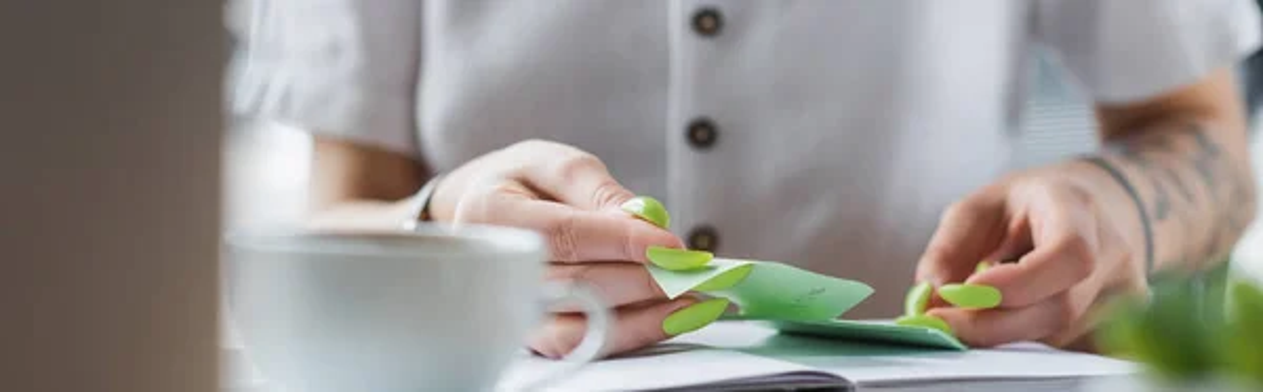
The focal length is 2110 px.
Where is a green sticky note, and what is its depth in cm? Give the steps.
Location: (767, 289)
Endpoints: (651, 272), (866, 298)
Size in the image = sqrt((866 - 651)**2 + (298 - 272)**2) = 217 px
True size ~ 7.2 cm
Depth = focal length * true size / size in the image = 2110 * 7.2 / 217 = 70.0 cm
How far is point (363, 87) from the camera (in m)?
0.93
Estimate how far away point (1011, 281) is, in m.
0.74
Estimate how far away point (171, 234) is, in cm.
51.5
